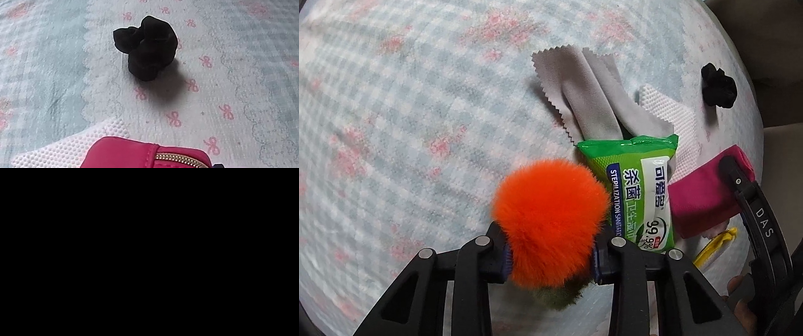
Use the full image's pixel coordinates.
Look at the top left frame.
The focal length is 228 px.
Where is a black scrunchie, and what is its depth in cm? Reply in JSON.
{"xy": [147, 52], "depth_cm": 18.7}
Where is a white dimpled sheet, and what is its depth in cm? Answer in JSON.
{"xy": [56, 167], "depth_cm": 17.1}
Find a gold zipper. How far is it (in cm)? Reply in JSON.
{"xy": [186, 160], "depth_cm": 9.6}
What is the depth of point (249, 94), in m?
0.20
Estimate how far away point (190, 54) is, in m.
0.23
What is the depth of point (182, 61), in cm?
22.6
